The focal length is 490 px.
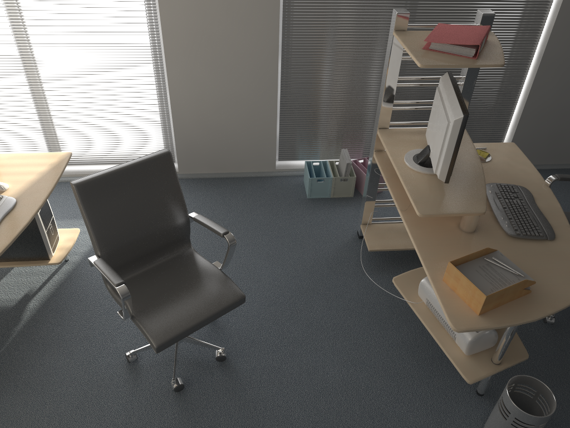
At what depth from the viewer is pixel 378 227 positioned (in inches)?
135

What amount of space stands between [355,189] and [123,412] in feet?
7.89

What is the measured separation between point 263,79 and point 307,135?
628 millimetres

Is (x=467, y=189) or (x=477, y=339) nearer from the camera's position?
(x=477, y=339)

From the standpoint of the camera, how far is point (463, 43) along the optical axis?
232 centimetres

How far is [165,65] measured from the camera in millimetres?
3634

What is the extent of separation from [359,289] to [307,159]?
4.65 feet

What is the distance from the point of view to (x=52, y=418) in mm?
2416

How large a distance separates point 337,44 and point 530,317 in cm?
235

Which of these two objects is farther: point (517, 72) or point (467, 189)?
point (517, 72)

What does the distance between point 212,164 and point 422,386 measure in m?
2.34

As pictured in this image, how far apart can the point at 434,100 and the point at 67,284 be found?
8.08 ft

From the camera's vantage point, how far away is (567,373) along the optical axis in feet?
8.91

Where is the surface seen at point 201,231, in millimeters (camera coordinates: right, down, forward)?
(-598, 126, 3548)

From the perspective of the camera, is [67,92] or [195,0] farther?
[67,92]

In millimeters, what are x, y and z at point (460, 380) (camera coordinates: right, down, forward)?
(945, 897, 2657)

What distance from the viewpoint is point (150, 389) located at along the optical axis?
256 centimetres

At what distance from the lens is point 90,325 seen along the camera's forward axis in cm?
286

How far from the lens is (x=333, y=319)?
2.96 metres

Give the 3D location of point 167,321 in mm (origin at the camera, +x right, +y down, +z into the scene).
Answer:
(-527, 482, 2220)

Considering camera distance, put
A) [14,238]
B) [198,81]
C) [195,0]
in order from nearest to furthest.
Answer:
[14,238]
[195,0]
[198,81]

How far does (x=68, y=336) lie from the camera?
280 centimetres

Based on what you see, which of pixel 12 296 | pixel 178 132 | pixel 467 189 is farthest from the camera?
pixel 178 132
